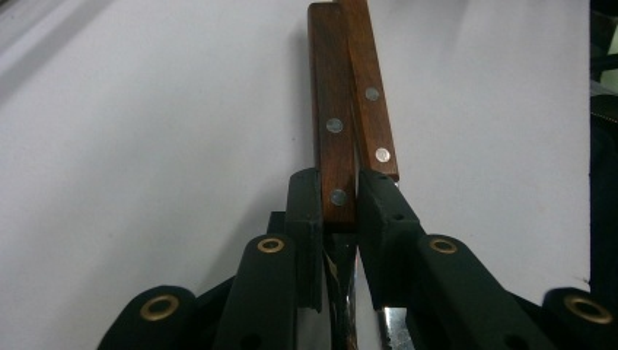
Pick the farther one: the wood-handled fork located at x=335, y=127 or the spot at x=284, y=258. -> the wood-handled fork located at x=335, y=127
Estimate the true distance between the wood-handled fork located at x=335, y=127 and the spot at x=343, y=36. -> approximately 4.1 centimeters
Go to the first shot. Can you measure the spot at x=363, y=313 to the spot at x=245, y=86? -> approximately 9.9 centimeters
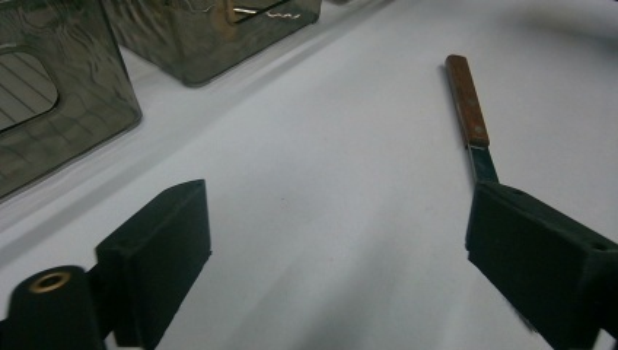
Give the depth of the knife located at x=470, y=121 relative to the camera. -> approximately 20.4 centimeters
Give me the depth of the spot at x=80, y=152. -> approximately 16.4 centimeters
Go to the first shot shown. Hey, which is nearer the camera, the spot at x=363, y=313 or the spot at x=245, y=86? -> the spot at x=363, y=313
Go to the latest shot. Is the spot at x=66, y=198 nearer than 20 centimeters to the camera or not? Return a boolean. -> true
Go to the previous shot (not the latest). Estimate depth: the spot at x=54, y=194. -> approximately 10.6 centimeters
